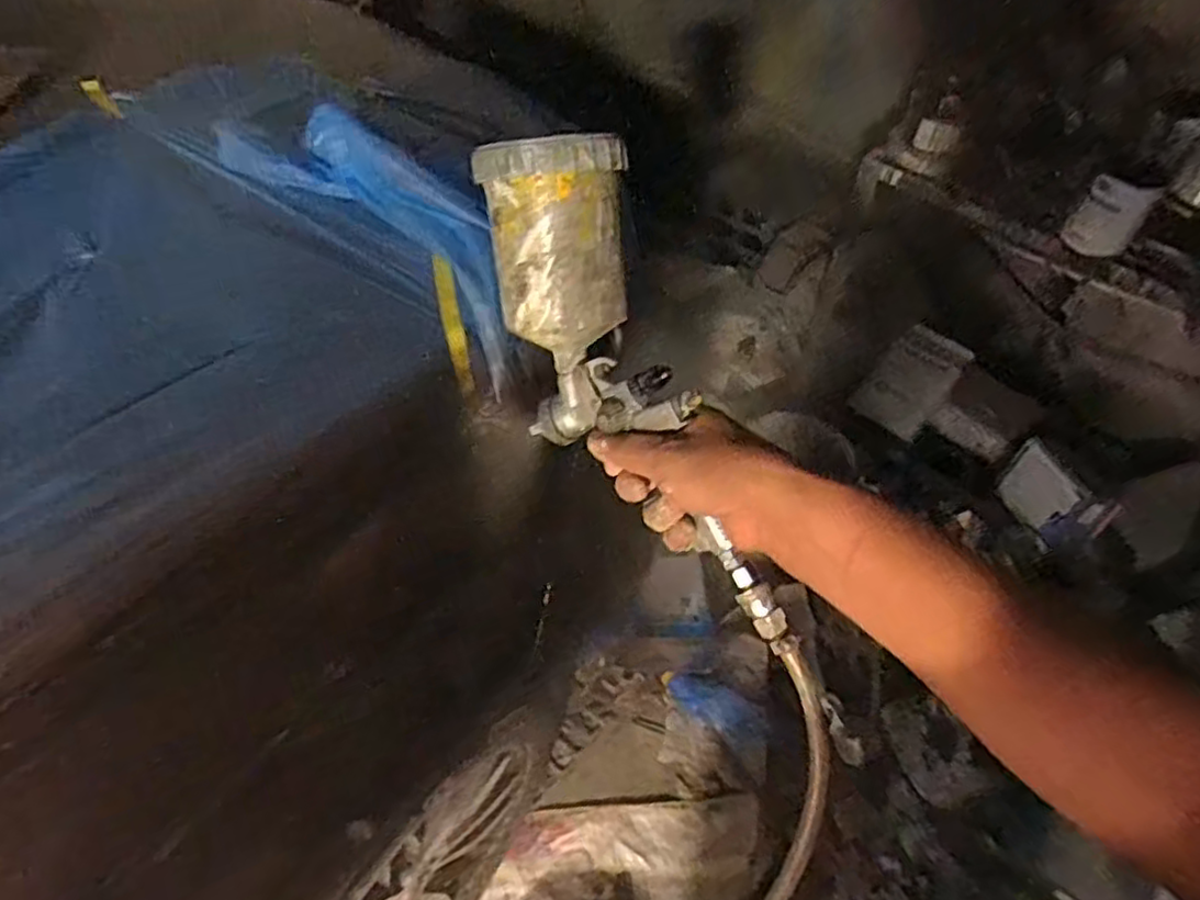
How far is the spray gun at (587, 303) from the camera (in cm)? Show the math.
Edges: (590, 132), (764, 640)
True span ≈ 37.4 cm
Span in the image = √((764 - 590)² + (640 - 132)²) = 537 px
Focal length ≈ 750 px
Depth = focal length · true span / span in the image = 750 · 37.4 / 537 = 52.2 cm
